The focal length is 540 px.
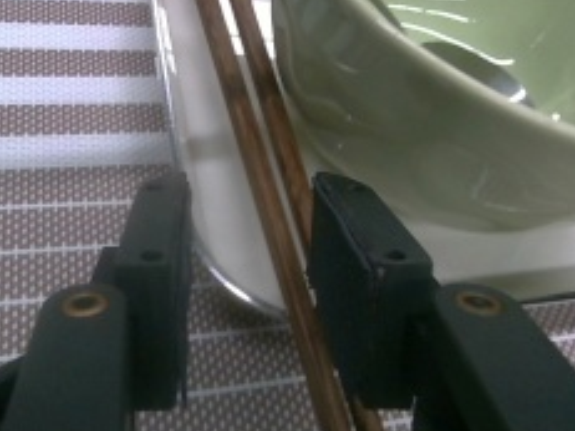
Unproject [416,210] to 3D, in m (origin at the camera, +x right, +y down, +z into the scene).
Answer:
(0.031, -0.001, 0.139)

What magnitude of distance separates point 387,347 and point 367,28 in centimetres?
5.6

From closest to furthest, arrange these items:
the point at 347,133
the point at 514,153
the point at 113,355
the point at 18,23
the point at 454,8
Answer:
the point at 113,355 → the point at 514,153 → the point at 347,133 → the point at 18,23 → the point at 454,8

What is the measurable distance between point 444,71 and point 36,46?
0.406 feet

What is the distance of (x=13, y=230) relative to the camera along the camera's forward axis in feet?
0.41

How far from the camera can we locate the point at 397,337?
7.4 cm

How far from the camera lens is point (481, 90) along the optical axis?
0.316 ft

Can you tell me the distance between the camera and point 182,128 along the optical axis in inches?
6.11

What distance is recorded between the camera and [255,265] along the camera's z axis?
14.0 cm

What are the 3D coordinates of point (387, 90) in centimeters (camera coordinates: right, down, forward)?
(1.9, -2.4, 10.7)

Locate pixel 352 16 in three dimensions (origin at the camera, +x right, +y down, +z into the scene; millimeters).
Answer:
(12, -36, 100)

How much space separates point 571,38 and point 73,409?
7.22 inches

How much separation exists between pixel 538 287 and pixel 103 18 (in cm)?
15.4

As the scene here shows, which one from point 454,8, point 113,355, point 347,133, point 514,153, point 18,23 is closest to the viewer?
point 113,355

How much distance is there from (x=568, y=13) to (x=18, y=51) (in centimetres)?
17.1

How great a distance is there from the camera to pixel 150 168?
5.83 inches

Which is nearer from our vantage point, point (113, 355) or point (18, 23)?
point (113, 355)

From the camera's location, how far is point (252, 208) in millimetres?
148

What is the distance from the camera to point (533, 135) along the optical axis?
0.326ft

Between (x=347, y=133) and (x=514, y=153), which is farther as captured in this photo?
(x=347, y=133)

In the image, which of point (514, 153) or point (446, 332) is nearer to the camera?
point (446, 332)

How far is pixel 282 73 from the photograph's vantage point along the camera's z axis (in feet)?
0.44

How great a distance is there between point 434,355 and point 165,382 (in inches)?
1.44
